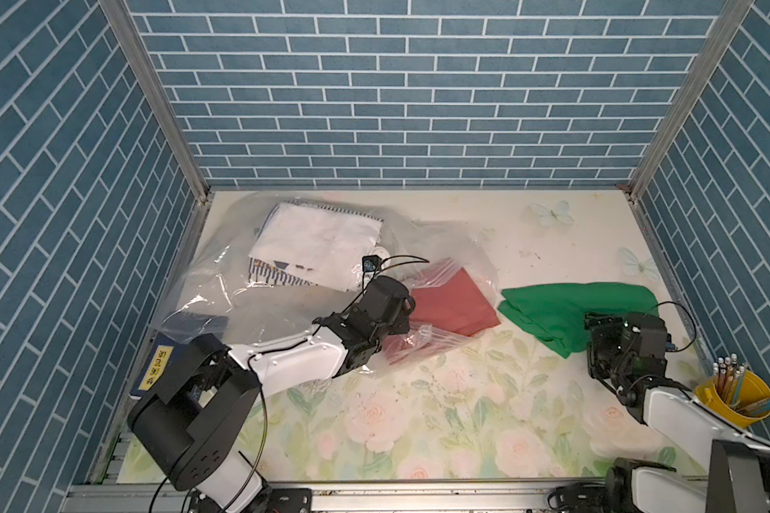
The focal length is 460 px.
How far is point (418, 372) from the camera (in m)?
0.911
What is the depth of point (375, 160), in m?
1.199
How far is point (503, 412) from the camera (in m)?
0.860
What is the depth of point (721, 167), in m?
0.946
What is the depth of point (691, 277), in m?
1.051
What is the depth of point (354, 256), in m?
0.992
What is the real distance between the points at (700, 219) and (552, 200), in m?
0.343
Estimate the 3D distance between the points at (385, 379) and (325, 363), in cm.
31.7
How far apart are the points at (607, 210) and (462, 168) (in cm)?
40.0
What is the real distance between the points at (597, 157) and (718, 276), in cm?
40.2
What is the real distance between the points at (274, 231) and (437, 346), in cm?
45.5
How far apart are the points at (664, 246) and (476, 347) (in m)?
0.597
